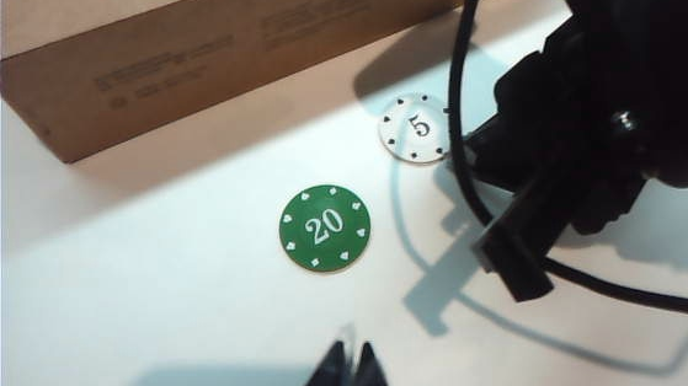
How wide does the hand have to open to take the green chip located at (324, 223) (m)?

0.038 m

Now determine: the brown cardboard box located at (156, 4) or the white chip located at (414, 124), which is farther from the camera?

the white chip

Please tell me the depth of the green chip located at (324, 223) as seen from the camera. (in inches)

9.4 in

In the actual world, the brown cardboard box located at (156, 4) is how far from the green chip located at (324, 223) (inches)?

4.2 in

